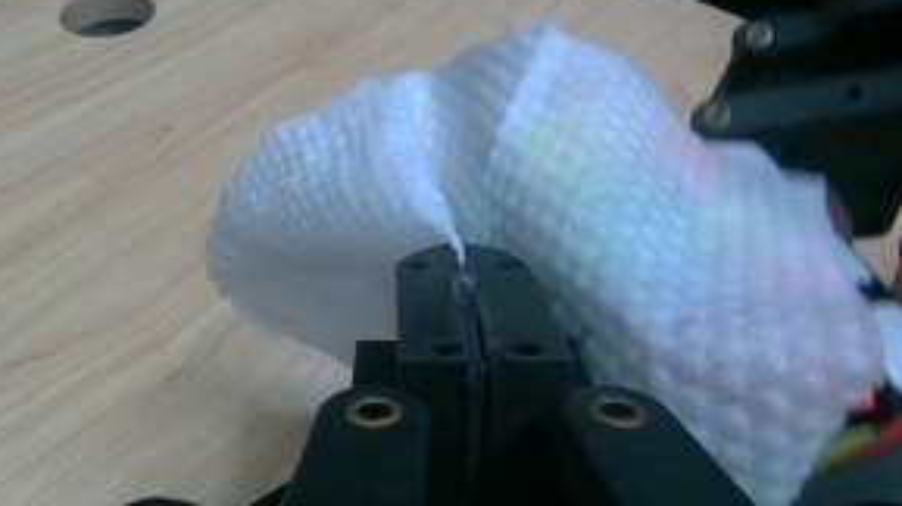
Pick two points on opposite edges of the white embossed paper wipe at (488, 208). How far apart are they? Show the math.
Physical size ≈ 11.4 cm
Opposite edges: (270, 132), (877, 346)
Apparent size = sqrt((877 - 270)^2 + (346 - 132)^2) = 644 px
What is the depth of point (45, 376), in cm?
22.1
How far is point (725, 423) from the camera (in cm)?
8.9
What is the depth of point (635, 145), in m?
0.11
